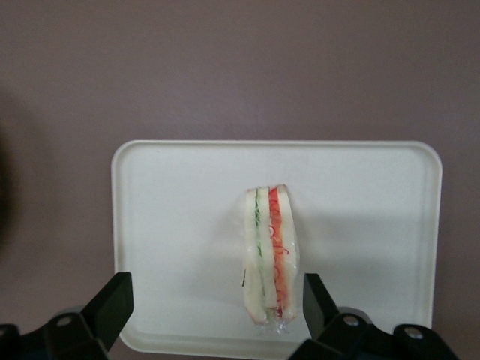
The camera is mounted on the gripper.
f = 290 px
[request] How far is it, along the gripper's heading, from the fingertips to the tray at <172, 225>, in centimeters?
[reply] 19.3
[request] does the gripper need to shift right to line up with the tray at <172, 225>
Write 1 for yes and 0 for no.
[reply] 0
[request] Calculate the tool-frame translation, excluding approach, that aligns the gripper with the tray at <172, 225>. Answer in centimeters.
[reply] left 7.2, down 3.1
